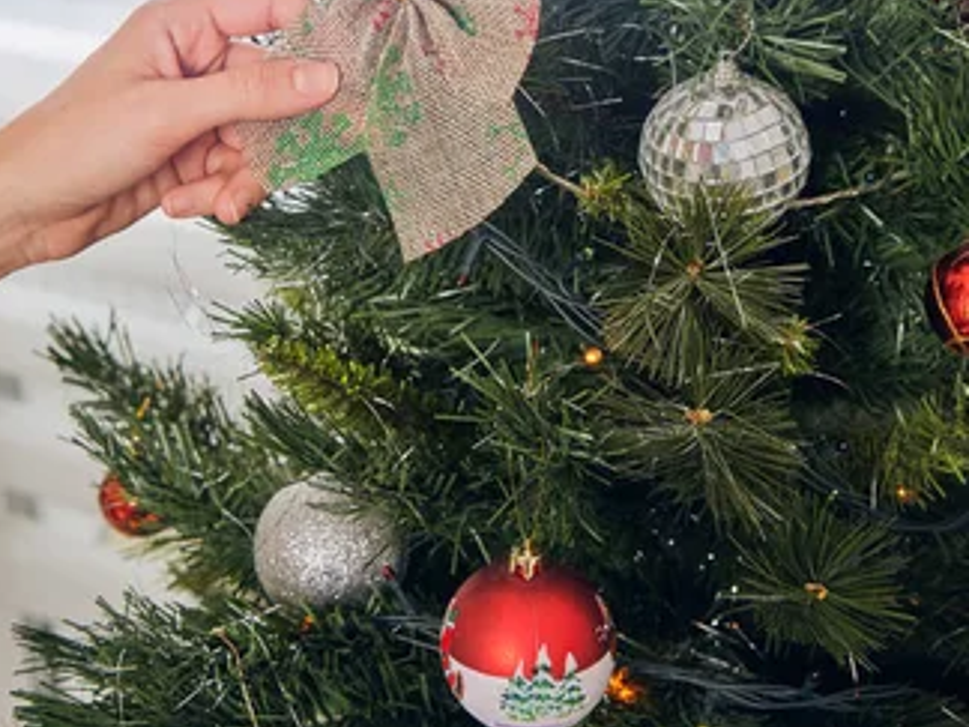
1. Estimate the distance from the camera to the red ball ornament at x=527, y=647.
Roughly 89.4 centimeters.
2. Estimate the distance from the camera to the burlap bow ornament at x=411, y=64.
Roughly 90.3 centimeters.
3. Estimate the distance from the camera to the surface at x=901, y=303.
Roughly 92.4 centimeters.
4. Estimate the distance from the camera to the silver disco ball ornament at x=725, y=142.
Roughly 83.4 centimeters.
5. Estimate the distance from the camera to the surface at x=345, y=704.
Roughly 96.4 centimeters.
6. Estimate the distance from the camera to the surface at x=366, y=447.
Roughly 98.3 centimeters.
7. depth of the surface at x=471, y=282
95.7 centimeters, roughly.
